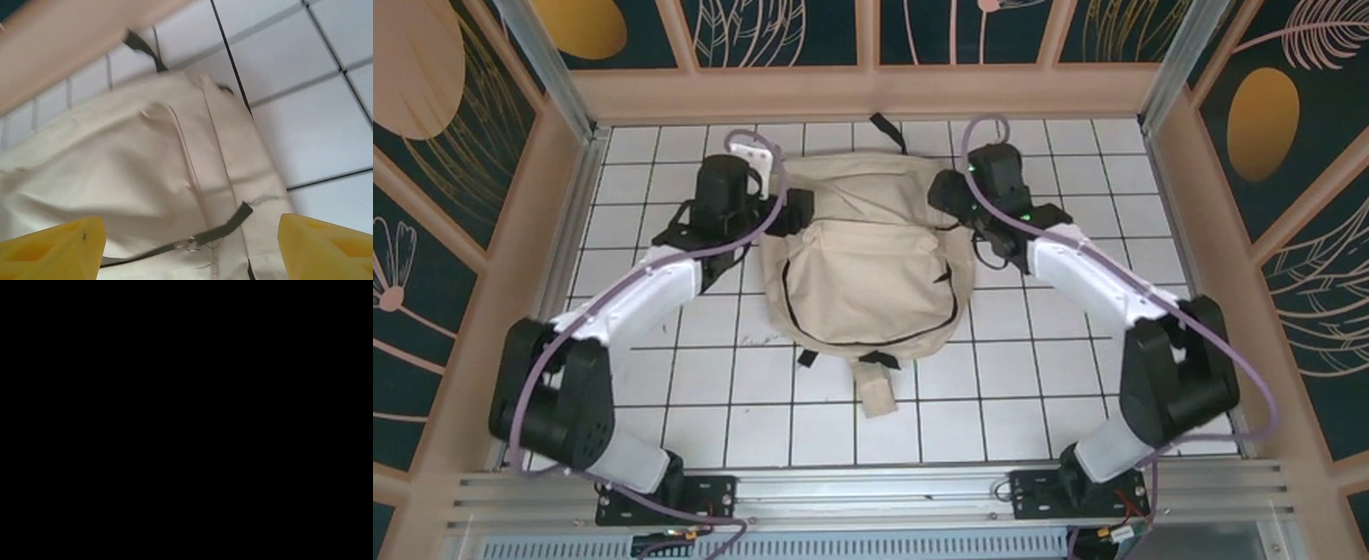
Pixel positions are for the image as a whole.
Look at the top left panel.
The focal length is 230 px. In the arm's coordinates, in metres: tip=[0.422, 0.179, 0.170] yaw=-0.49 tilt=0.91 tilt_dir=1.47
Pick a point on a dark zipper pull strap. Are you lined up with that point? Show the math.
Dark zipper pull strap: pixel (226, 226)
Spot straight below the gripper: (258, 226)
Error right in the picture ≈ -0.014 m
Error up in the picture ≈ 0.001 m
Picture right, in the arm's axes = (cos(yaw), sin(yaw)) = (cos(-0.49), sin(-0.49)) = (0.882, -0.471)
Picture up, in the arm's axes = (-sin(yaw), cos(yaw)) = (0.471, 0.882)
Move = error right × picture right + error up × picture up = -0.014 × (0.882, -0.471) + 0.001 × (0.471, 0.882) = (-0.012, 0.007) m
New position = tip + move = (0.422, 0.179) + (-0.012, 0.007) = (0.410, 0.186) m
Distance to move = √((-0.012)² + 0.007²) = 0.014 m
Lined up (within 0.02 m)? 0.014 < 0.02, so yes
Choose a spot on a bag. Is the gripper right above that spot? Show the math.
Bag: pixel (128, 175)
Spot straight below the gripper: (258, 226)
Error right in the picture ≈ -0.104 m
Error up in the picture ≈ 0.048 m
Picture right, in the arm's axes = (cos(yaw), sin(yaw)) = (cos(-0.49), sin(-0.49)) = (0.882, -0.471)
Picture up, in the arm's axes = (-sin(yaw), cos(yaw)) = (0.471, 0.882)
Move = error right × picture right + error up × picture up = -0.104 × (0.882, -0.471) + 0.048 × (0.471, 0.882) = (-0.069, 0.091) m
New position = tip + move = (0.422, 0.179) + (-0.069, 0.091) = (0.353, 0.270) m
Distance to move = √((-0.069)² + 0.091²) = 0.114 m
Lined up (within 0.02 m)? 0.114 ≥ 0.02, so no
